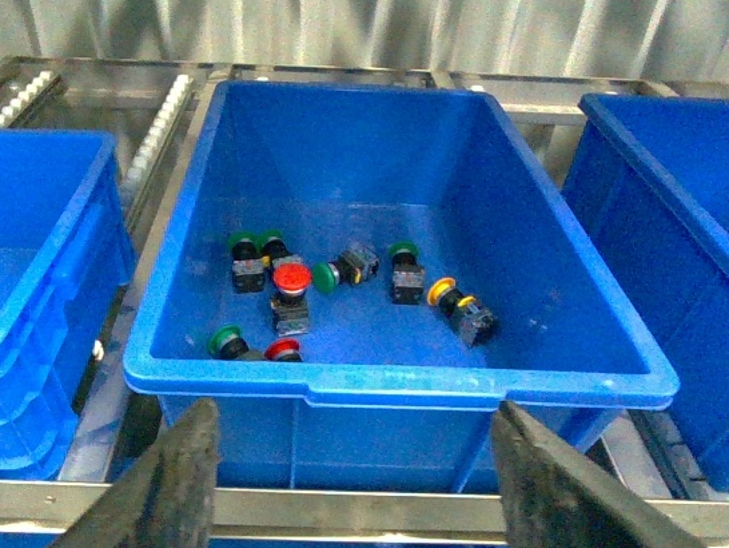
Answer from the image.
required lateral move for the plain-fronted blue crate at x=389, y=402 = right
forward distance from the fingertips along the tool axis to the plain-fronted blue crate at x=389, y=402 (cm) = 17.1
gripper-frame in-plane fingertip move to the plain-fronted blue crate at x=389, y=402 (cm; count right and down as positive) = 4.5, 14.8
